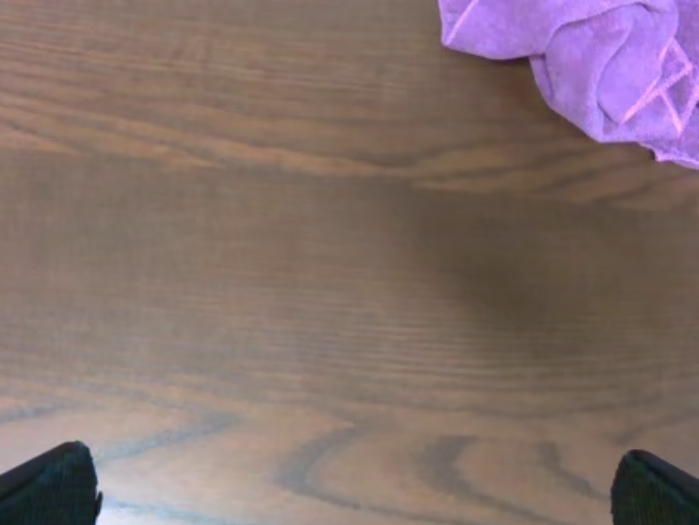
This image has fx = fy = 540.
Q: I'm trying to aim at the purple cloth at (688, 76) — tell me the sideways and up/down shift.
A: right by 25.5 cm and up by 5.5 cm
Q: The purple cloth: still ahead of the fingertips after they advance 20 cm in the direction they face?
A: yes
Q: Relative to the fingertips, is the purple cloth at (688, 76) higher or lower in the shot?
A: higher
